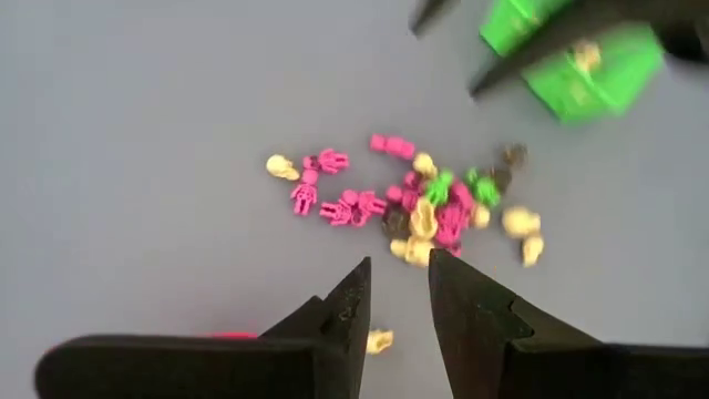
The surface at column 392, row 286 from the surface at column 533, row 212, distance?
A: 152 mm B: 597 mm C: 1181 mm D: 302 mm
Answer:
A: 152 mm
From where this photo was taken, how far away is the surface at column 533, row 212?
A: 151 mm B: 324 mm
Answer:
B: 324 mm
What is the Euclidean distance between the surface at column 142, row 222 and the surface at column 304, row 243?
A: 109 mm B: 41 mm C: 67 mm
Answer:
A: 109 mm
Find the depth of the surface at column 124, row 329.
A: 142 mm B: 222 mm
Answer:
B: 222 mm
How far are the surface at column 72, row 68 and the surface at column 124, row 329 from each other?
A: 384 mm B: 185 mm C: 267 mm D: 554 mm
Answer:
B: 185 mm
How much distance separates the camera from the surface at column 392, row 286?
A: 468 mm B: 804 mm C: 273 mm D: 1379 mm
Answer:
C: 273 mm
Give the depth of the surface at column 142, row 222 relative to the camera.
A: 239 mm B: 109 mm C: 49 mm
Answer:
A: 239 mm
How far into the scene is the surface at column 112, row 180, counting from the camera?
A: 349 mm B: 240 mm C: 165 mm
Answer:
B: 240 mm
